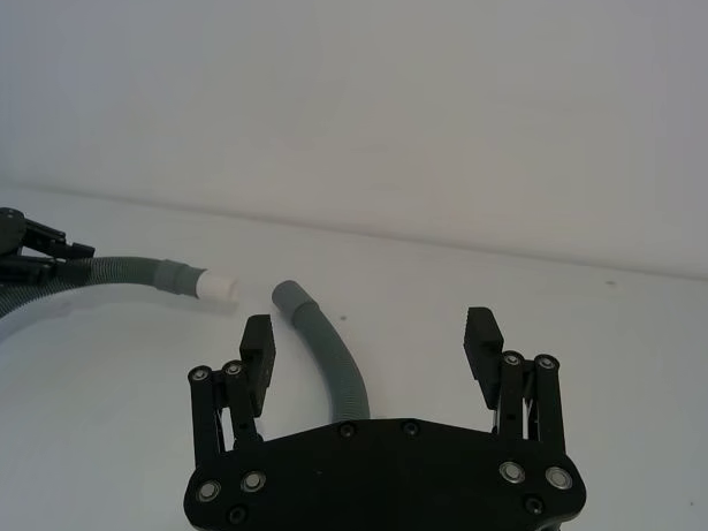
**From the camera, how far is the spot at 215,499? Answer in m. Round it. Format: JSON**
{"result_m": 0.10}

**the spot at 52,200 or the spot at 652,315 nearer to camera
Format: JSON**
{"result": "spot at 652,315"}

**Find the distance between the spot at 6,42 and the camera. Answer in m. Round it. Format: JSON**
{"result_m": 0.50}

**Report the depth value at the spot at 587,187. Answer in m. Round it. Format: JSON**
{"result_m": 0.41}

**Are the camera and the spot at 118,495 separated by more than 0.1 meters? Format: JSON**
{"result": true}

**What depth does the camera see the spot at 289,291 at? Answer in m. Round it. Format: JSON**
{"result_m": 0.38}

